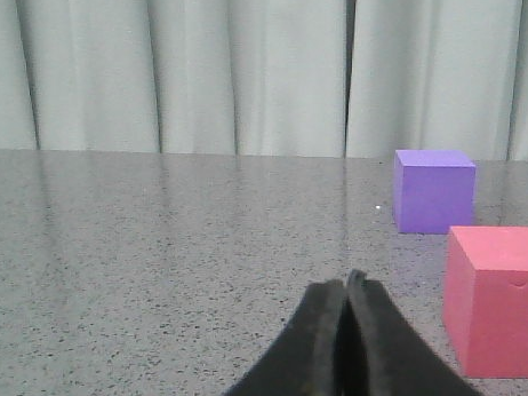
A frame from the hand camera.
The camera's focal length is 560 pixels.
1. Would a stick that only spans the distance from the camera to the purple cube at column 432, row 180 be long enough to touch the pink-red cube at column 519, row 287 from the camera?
yes
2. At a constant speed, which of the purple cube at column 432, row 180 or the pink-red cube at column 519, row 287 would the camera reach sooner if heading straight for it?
the pink-red cube
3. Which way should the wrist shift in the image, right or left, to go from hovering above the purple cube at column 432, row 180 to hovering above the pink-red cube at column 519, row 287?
right
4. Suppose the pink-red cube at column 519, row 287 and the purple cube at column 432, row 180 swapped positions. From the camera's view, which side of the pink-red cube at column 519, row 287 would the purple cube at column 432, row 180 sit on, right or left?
right
